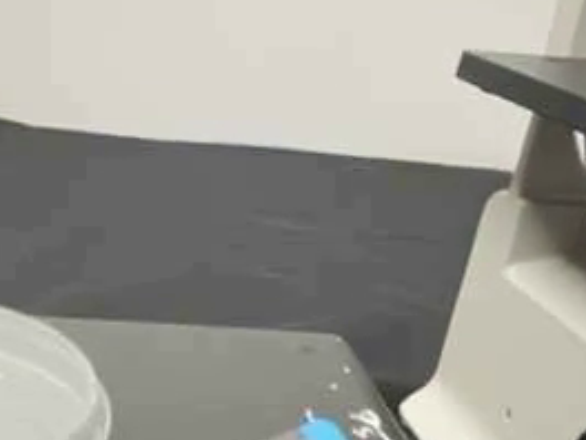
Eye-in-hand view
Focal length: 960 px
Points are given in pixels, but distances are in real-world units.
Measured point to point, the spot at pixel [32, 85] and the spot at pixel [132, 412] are 1078 millimetres apart.
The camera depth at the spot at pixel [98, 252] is 789 millimetres.
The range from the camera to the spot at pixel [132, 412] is 232 millimetres.
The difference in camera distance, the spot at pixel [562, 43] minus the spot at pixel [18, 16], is -683 millimetres.
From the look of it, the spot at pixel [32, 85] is 1245 millimetres from the camera.
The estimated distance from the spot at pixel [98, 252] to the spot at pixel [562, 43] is 409 millimetres.
